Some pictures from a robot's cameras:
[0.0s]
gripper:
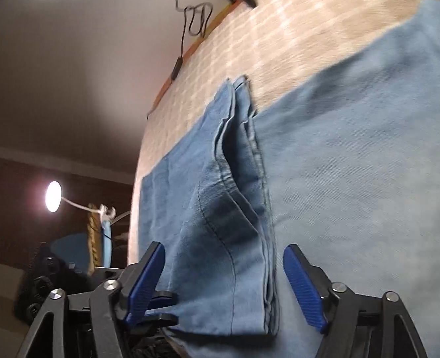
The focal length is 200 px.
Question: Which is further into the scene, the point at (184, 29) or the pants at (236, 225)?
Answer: The point at (184, 29) is further.

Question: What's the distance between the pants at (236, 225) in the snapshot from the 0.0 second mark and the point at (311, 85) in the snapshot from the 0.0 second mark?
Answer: About 10.6 centimetres.

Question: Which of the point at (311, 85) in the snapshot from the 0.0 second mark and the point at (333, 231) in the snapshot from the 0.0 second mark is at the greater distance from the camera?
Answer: The point at (311, 85) in the snapshot from the 0.0 second mark is further away.

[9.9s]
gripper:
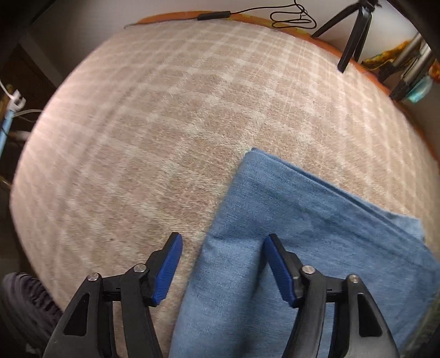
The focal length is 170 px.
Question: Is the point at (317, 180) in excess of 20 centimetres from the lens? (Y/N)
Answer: N

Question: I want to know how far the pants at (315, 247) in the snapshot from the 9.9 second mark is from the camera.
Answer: Estimated at 11.4 centimetres.

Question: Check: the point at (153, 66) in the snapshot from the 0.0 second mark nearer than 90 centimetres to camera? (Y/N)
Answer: Y

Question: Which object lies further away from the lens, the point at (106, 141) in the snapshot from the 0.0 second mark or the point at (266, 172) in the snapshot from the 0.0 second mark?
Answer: It would be the point at (106, 141) in the snapshot from the 0.0 second mark.

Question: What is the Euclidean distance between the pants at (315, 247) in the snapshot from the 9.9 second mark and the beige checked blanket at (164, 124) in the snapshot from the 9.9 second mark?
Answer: Just about 16.8 centimetres.

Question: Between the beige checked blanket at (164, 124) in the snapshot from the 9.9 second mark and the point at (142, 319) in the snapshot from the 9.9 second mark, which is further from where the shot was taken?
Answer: Probably the beige checked blanket at (164, 124) in the snapshot from the 9.9 second mark.

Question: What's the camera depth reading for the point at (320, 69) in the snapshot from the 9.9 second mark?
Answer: The camera is 17.2 centimetres from the point at (320, 69) in the snapshot from the 9.9 second mark.

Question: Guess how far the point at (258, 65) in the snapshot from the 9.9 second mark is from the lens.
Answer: The depth is 16.5 centimetres.

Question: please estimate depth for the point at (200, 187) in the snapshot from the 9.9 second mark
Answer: Estimated at 12.9 centimetres.

